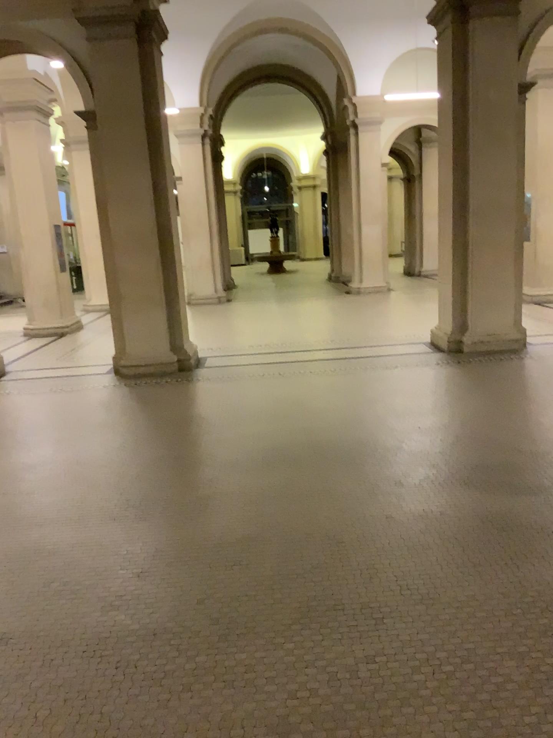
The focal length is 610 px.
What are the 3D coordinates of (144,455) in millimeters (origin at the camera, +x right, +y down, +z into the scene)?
(-1004, 723, 4688)

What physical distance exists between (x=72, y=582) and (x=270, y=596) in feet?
3.33

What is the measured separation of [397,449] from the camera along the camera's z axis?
4.52 m

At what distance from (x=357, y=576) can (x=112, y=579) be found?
121 cm

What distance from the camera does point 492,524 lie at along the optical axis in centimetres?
334

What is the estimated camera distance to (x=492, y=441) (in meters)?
4.56

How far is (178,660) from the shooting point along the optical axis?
244 centimetres

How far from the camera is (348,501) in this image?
12.3 feet

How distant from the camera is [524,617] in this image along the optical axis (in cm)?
257

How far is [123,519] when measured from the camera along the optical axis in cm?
369

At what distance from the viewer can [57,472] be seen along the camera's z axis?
4453 mm

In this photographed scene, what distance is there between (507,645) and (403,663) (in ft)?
1.40

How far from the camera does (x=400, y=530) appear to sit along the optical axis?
3355 millimetres

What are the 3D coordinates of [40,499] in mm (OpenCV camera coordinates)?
(-1552, 910, 4047)

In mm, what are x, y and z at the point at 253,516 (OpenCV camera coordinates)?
(-129, 918, 3631)

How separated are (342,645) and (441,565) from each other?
2.53ft

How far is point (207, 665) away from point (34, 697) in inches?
25.3
